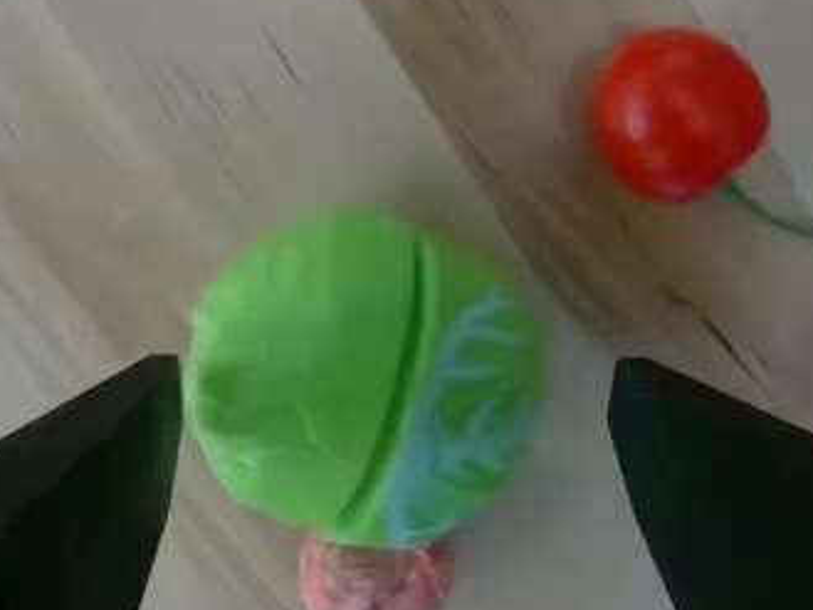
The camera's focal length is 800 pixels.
Question: In pixel coordinates with the origin at the top-left and y increasing downward, which has the larger y value: the red cherry near (x=680, y=114) or the green leafy ball?
(A) the red cherry
(B) the green leafy ball
Answer: B

Question: To narrow the gap between the red cherry near (x=680, y=114) and the green leafy ball by nudging only the green leafy ball, which side of the green leafy ball do you touch, right or left, in the camera's view?
(A) left
(B) right
Answer: A

Question: If this photo were flipped top-to-bottom, would the green leafy ball appear to the right or left of the red cherry near (x=680, y=114)?
(A) right
(B) left
Answer: B

Question: Suppose the image is a map with north at the bottom. Is the green leafy ball north of the red cherry near (x=680, y=114)?
(A) no
(B) yes
Answer: B

